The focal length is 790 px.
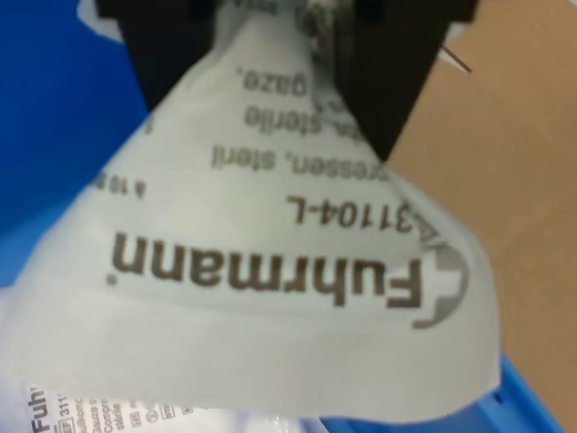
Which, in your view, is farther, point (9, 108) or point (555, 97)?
point (555, 97)

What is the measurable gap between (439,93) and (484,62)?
0.03 meters

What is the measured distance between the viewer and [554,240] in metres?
0.36

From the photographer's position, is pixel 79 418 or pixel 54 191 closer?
pixel 79 418

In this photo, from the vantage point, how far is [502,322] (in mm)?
336

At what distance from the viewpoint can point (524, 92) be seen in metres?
0.39

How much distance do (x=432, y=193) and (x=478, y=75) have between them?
73 millimetres

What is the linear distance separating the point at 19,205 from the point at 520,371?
207mm

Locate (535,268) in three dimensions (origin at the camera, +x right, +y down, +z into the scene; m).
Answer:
(0.105, 0.022, 0.349)

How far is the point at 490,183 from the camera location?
1.208 feet

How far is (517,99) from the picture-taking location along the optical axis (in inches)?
15.41

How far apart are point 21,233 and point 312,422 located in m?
0.13

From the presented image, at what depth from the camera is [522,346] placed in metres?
0.33

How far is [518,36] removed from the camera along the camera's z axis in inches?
16.15

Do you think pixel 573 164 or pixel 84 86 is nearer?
pixel 84 86

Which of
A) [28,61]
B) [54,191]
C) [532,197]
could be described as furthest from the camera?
[532,197]

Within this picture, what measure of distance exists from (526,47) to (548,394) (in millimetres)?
177

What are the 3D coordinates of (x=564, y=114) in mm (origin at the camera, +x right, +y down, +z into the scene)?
(131, -49, 389)

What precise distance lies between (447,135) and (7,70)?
21.7 cm

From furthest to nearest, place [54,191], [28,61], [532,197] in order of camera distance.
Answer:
[532,197] > [54,191] > [28,61]

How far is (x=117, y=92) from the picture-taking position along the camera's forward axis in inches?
10.82

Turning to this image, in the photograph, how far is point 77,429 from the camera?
0.25m

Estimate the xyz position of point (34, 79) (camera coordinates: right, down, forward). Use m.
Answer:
(-0.078, -0.042, 0.241)
